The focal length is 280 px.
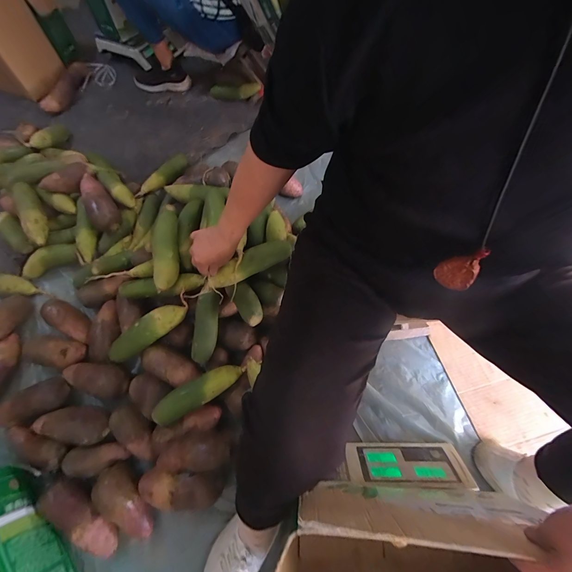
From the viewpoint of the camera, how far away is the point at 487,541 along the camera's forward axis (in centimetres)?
26.3

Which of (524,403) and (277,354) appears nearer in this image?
(277,354)

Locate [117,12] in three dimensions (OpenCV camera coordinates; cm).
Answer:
(-69.6, -113.3, 114.4)

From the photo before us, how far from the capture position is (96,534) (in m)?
0.51

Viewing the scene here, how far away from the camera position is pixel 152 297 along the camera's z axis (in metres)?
0.70

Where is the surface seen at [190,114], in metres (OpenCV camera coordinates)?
(-0.417, -0.752, 1.213)

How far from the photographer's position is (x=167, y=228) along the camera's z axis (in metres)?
0.69

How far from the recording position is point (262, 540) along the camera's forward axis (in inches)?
18.23

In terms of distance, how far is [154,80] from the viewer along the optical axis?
3.940 feet

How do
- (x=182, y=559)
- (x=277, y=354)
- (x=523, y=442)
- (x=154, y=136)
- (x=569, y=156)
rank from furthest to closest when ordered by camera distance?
(x=154, y=136)
(x=523, y=442)
(x=182, y=559)
(x=277, y=354)
(x=569, y=156)

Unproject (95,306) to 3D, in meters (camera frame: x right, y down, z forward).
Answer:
(-0.506, 0.055, 0.733)

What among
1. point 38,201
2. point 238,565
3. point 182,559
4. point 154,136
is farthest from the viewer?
point 154,136

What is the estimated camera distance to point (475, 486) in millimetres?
508

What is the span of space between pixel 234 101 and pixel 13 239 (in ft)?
3.19

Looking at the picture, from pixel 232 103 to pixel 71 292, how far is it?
98.8cm

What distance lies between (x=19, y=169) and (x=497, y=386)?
1.42m

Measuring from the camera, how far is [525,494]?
1.580ft

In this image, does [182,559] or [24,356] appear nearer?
[182,559]

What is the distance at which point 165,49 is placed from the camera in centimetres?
120.6

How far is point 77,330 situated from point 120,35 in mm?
1321

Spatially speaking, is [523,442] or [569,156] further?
[523,442]

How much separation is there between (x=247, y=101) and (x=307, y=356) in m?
1.21

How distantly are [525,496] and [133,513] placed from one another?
28.04 inches
